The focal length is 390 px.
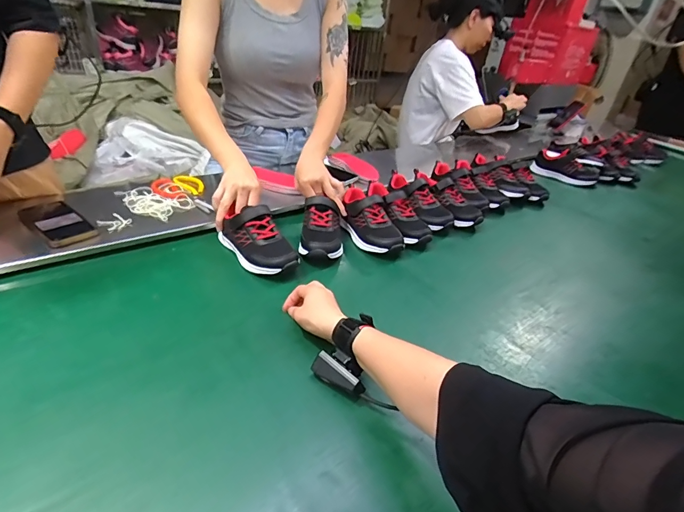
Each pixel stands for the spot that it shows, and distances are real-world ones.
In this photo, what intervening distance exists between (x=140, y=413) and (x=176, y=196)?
516mm

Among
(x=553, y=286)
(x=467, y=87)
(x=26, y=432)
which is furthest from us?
(x=467, y=87)

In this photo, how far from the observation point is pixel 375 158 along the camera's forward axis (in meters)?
1.65

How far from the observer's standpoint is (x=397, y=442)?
0.45 meters

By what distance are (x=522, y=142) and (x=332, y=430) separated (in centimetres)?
173.8

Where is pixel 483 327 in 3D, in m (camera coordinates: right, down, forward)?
(0.232, 0.116, 0.629)

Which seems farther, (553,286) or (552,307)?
(553,286)

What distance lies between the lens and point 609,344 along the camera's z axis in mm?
607

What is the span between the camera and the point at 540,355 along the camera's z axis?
0.59 metres

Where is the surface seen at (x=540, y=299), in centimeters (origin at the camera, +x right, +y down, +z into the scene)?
(36.0, 7.9, 69.8)

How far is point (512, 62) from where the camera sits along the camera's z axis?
5.797 feet

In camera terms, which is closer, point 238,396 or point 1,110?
point 238,396

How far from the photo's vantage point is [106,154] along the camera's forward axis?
5.368 feet

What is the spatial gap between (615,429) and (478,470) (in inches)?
3.84

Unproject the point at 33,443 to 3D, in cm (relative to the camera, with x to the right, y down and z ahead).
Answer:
(-31.6, 19.3, 39.6)

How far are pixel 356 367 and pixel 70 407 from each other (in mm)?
328

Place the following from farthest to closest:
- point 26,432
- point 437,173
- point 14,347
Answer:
1. point 437,173
2. point 14,347
3. point 26,432

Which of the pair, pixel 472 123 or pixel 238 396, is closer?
pixel 238 396

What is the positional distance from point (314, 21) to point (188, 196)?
526 millimetres

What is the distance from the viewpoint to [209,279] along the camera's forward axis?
65.0 centimetres

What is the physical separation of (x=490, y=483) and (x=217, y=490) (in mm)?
255

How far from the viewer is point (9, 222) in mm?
725

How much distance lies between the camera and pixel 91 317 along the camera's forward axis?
1.785 feet
